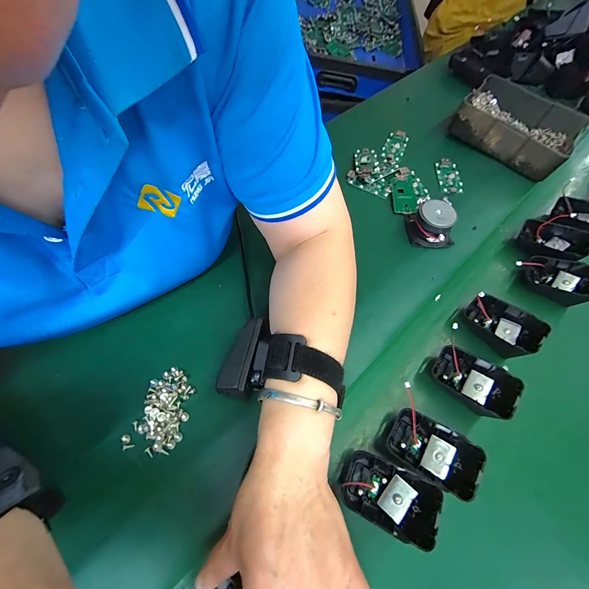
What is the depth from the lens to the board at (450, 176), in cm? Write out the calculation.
Edge pixels: (443, 157), (453, 194)
Real span across the line of sight ≈ 5.5 cm
Apparent span = √((453 - 443)² + (194 - 157)²) = 38 px
Focal length ≈ 290 px
Depth = focal length × real span / apparent span = 290 × 5.5 / 38 = 42.0 cm
